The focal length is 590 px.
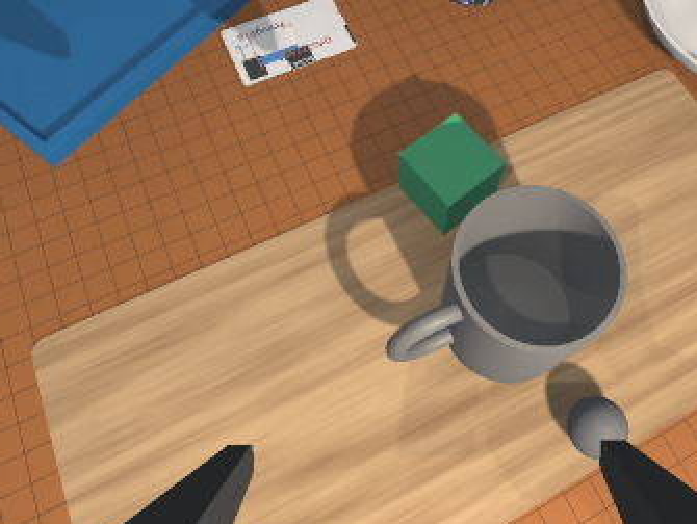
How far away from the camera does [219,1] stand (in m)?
0.424

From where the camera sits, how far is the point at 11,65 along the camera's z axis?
1.417 feet

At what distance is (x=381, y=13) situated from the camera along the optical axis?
0.427 metres

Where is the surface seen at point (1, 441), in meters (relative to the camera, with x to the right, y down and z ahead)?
(-0.179, 0.091, 0.353)

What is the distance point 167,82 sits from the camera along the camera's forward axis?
42.1 cm

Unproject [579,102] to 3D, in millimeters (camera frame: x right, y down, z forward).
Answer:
(165, -114, 388)

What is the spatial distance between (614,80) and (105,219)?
356mm

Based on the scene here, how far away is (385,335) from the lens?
348mm

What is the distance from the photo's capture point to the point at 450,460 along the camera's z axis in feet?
1.061

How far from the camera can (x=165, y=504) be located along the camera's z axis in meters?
0.122

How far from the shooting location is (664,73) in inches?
15.26

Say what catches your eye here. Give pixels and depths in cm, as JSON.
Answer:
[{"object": "card", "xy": [288, 40], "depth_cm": 42.4}, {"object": "mug", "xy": [523, 285], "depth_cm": 34.5}, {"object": "ball", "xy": [596, 425], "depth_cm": 29.2}, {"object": "cube", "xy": [448, 173], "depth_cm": 32.9}]
